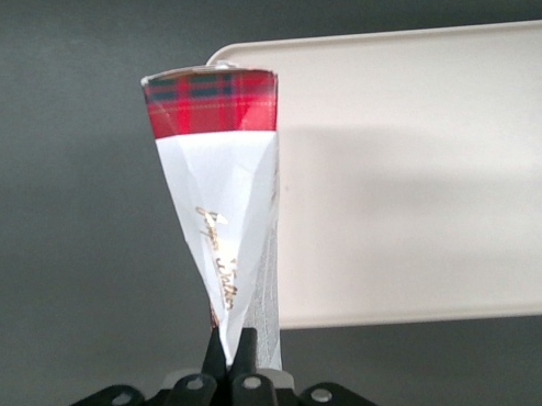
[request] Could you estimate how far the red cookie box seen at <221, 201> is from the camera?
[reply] 137 mm
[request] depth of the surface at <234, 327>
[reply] 136 mm
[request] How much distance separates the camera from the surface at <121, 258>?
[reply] 410 mm
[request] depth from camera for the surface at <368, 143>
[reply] 386 mm
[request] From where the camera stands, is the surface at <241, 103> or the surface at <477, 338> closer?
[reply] The surface at <241, 103>
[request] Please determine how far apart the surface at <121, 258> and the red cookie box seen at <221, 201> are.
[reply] 308 mm
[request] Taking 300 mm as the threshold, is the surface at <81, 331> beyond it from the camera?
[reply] Yes
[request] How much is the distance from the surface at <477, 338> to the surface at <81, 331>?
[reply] 401 mm
